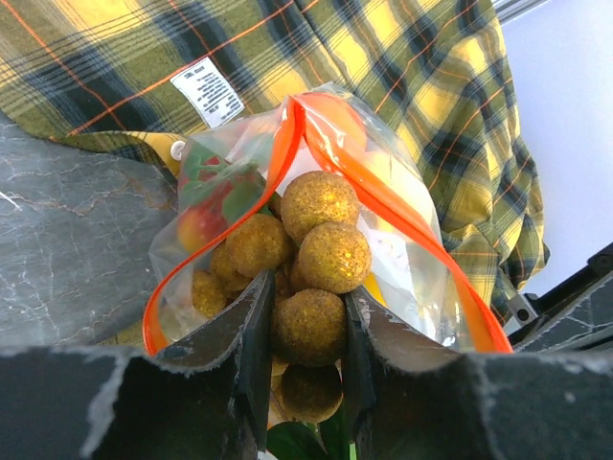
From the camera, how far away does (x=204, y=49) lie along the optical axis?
291 millimetres

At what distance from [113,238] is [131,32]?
144 mm

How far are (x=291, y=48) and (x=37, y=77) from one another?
8.59 inches

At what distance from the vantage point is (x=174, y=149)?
9.47 inches

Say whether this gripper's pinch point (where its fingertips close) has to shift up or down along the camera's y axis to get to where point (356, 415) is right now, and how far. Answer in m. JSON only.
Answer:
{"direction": "down", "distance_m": 0.023}

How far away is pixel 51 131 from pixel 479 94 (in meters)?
0.50

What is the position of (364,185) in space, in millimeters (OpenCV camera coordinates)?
(20, -17, 144)

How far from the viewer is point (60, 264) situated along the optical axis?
20.9 centimetres

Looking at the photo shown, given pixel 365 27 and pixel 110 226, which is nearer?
pixel 110 226

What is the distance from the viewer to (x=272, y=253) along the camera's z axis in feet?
0.45

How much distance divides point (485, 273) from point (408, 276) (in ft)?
1.07

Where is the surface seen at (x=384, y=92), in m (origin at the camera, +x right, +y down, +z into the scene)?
(0.090, -0.170, 0.463)

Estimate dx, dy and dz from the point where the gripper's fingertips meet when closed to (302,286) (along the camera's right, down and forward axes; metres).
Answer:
(-0.001, 0.000, -0.020)

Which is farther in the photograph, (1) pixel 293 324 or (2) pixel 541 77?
(2) pixel 541 77

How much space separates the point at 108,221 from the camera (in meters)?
0.23

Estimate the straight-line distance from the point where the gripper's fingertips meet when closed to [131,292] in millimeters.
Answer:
139

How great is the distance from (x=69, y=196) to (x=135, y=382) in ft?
0.74

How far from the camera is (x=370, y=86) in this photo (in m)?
0.45

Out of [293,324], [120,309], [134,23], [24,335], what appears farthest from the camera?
[134,23]

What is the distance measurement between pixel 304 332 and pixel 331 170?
66 mm

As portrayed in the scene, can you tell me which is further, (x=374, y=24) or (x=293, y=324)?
(x=374, y=24)

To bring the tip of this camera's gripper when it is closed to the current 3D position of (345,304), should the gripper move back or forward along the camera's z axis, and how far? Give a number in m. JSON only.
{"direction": "back", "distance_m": 0.037}

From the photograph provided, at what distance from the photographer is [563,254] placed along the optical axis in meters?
0.64

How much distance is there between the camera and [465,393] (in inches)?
1.34

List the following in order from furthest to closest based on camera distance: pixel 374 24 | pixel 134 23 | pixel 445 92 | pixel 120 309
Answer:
pixel 445 92
pixel 374 24
pixel 134 23
pixel 120 309

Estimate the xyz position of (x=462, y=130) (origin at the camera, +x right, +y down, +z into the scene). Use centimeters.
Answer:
(19.6, -12.9, 48.6)

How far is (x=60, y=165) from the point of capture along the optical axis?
217 millimetres
